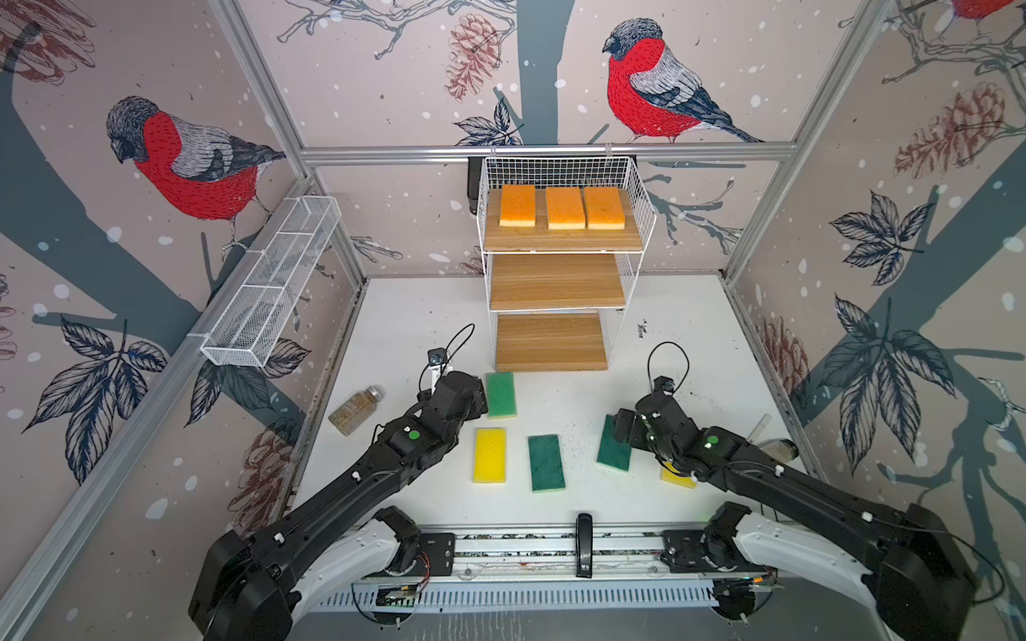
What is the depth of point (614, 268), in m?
0.905
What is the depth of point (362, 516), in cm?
49.6
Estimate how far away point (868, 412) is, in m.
0.761
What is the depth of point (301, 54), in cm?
80.2
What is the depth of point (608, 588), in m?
0.715
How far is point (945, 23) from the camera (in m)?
0.612
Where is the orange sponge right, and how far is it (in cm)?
(604, 210), 74.7 cm
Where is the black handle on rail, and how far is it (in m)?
(583, 524), 0.750 m
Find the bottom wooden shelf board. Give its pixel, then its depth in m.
(525, 343), 1.060 m
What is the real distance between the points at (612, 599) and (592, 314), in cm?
66.0
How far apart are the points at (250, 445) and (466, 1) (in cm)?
98.7
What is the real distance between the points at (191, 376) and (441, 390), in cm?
39.6
